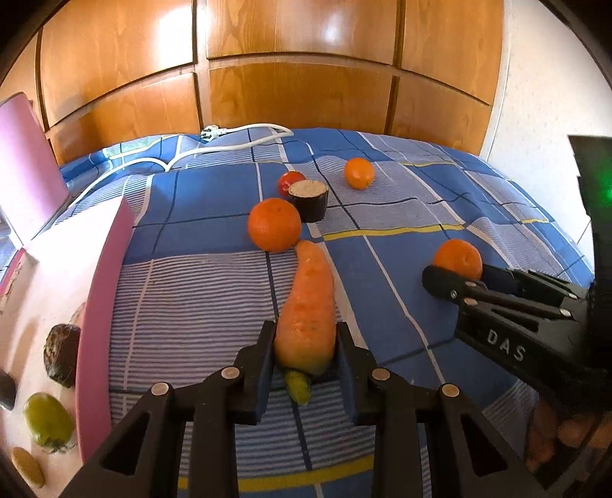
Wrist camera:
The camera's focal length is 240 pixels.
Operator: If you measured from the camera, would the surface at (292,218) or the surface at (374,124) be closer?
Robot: surface at (292,218)
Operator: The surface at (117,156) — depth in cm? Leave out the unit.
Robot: 29.8
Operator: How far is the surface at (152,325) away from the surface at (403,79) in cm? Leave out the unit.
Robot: 57.4
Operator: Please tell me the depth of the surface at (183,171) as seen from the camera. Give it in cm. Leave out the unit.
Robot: 23.1
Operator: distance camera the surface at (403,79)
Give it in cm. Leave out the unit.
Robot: 34.7
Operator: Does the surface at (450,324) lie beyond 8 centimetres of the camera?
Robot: yes
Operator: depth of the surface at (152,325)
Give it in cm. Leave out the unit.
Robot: 11.9
